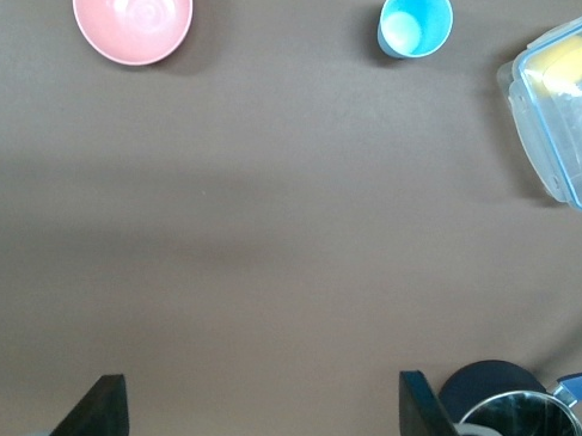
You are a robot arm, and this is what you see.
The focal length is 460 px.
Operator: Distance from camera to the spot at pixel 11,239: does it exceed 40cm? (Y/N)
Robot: Y.
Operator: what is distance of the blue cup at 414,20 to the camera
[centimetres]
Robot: 55.4cm.
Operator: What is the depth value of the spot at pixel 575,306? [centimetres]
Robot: 62.6cm.
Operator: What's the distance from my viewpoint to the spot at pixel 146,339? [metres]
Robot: 0.647m.
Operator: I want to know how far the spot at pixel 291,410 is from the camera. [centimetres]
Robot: 66.4cm.
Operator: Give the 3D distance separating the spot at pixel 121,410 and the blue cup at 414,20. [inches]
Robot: 21.5in.
